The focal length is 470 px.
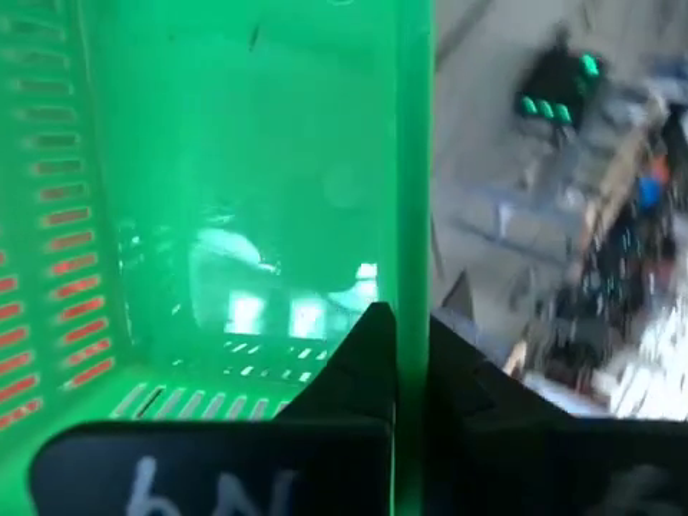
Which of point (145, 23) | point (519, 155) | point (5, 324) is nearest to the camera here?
point (5, 324)

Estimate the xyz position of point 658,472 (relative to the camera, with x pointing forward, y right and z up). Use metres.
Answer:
(0.035, 0.024, -0.016)

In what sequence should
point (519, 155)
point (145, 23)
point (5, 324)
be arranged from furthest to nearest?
1. point (519, 155)
2. point (145, 23)
3. point (5, 324)

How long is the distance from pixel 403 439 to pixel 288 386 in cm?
13.6

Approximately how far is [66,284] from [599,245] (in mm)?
2096

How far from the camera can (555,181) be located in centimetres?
190.7

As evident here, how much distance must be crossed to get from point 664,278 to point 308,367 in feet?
7.458

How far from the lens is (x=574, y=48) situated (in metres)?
1.812

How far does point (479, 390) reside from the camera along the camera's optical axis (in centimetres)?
6.7

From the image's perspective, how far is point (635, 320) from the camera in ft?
6.595

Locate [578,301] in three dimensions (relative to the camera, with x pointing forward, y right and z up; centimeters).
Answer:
(198.9, 100.9, -18.8)

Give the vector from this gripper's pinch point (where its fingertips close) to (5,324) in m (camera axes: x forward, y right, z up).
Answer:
(0.054, -0.132, -0.006)

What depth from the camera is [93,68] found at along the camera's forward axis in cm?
19.4

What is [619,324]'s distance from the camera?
6.589 ft

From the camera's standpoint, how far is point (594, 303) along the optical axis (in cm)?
198.5

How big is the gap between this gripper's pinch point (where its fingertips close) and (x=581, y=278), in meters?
2.107

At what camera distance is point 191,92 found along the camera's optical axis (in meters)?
0.187

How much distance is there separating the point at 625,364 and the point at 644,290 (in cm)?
33.9

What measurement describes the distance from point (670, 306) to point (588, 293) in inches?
14.82

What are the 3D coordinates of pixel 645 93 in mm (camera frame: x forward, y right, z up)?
(1862, 1222, 665)

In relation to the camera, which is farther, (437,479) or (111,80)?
(111,80)

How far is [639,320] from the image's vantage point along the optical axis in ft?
6.601

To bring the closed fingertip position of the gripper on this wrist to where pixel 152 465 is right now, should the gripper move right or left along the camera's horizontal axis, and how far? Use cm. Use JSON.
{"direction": "left", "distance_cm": 2.4}

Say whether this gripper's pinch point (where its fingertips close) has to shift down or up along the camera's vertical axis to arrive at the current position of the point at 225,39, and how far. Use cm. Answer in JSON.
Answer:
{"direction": "up", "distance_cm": 10.4}

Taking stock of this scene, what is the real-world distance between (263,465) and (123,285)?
0.207m

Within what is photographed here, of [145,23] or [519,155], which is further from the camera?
[519,155]

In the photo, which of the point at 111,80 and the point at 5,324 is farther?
the point at 111,80
